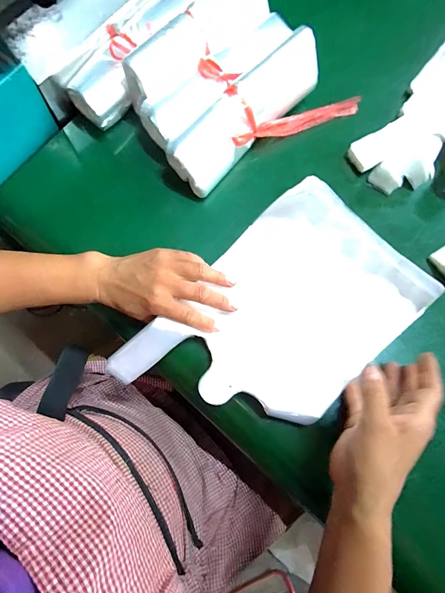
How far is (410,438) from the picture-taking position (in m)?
0.236

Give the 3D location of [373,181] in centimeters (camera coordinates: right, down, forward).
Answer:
(18.5, -13.6, 40.9)

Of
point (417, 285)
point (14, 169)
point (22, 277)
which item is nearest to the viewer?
point (22, 277)

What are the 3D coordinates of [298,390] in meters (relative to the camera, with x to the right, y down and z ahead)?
(0.082, 0.105, 0.325)

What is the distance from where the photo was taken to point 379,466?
0.223 metres

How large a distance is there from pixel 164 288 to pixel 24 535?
0.221 meters

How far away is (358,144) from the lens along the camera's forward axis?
408mm

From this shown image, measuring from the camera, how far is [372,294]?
353 millimetres

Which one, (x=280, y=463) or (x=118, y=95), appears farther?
(x=118, y=95)

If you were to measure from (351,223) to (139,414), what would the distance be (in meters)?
0.360

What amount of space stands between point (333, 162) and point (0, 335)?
111.4 centimetres

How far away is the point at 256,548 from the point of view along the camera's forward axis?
1.251ft

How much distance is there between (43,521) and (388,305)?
37.4 centimetres

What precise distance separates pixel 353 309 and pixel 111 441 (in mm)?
310

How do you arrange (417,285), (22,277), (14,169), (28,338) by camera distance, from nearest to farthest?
(22,277) → (417,285) → (14,169) → (28,338)

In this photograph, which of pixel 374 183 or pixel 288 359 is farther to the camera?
pixel 374 183

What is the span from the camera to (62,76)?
398 millimetres

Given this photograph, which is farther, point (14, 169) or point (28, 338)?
point (28, 338)

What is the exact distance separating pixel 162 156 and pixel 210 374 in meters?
0.286

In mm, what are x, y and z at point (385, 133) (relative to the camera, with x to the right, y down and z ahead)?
(196, -193, 412)

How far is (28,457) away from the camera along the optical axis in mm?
195

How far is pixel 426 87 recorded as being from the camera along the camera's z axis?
428 millimetres

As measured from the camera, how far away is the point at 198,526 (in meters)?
0.343
